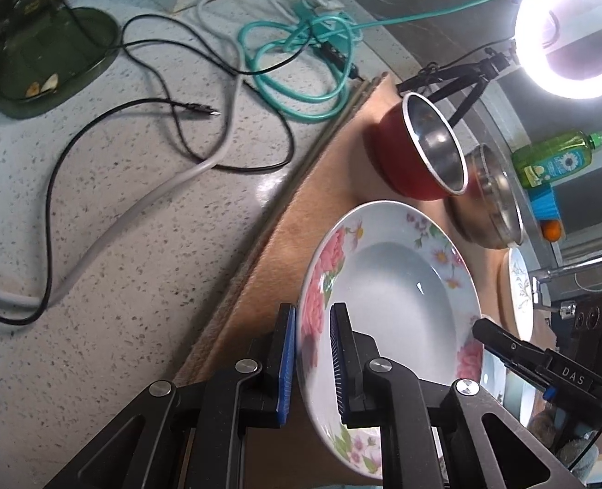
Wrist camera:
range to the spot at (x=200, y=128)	203 millimeters
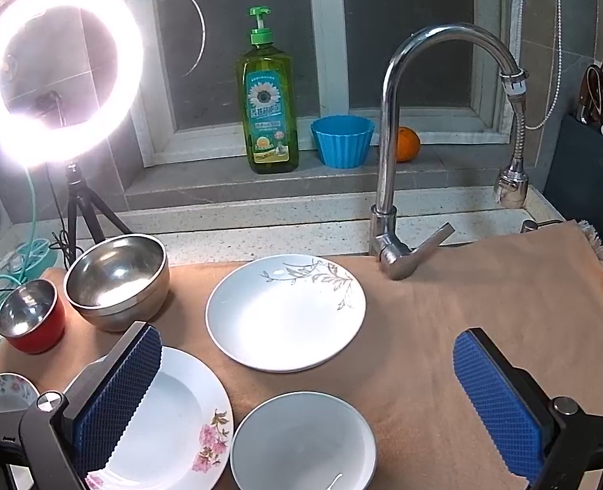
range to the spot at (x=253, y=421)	259 millimeters
